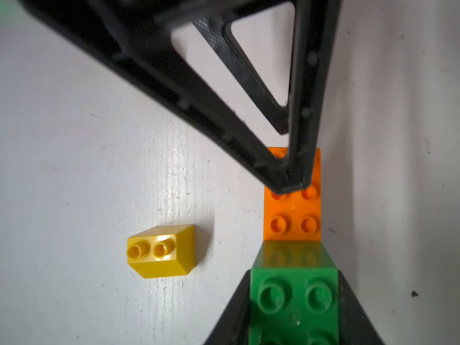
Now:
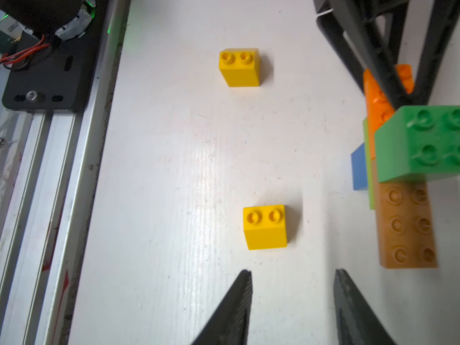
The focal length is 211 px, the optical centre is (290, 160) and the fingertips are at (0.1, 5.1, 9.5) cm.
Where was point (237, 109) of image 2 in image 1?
[139, 109]
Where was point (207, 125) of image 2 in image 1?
[103, 128]
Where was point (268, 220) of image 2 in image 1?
[154, 254]
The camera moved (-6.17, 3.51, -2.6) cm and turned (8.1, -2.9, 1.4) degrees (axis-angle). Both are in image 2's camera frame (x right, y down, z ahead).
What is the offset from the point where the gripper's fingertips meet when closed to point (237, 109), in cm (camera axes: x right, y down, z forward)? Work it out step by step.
In image 1: (139, 109)
Lens distortion: small
Without the rotation = (139, 109) rotated by (-8.1, 2.9, -1.4) degrees = (157, 144)
Shift in x = 157 - 237 = -80 px
Pixels from centre = 157 - 290 = -133 px
Depth = (focal length × move right - pixels from centre × move ahead) / shift = (211 × (-6.17) - (-133) × (-2.6)) / (-80) = (-1301.87 - 345.8) / (-80) = -1647.67 / (-80) = 20.6 cm
Right of the camera ≈ -5.2 cm
Down from the camera ≈ -4.6 cm
From the fingertips = (right, down, depth) - fingertips = (-5.2, -4.6, 20.6) - (0.1, 5.1, 9.5) = (-5.3, -9.7, 11.1) cm
Would the fingertips close on that exact spot? no
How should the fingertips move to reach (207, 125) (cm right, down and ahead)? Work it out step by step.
In image 1: (103, 128)
Lens distortion: small
Without the rotation = (103, 128) rotated by (-8.1, 2.9, -1.4) degrees = (123, 163)
Shift in x = 123 - 207 = -84 px
Pixels from centre = 123 - 290 = -167 px
Depth = (focal length × move right - pixels from centre × move ahead) / shift = (211 × (-6.17) - (-167) × (-2.6)) / (-84) = (-1301.87 - 434.2) / (-84) = -1736.07 / (-84) = 20.7 cm
Right of the camera ≈ -8.1 cm
Down from the camera ≈ -3.1 cm
From the fingertips = (right, down, depth) - fingertips = (-8.1, -3.1, 20.7) - (0.1, 5.1, 9.5) = (-8.2, -8.2, 11.2) cm
Would the fingertips close on that exact spot? no
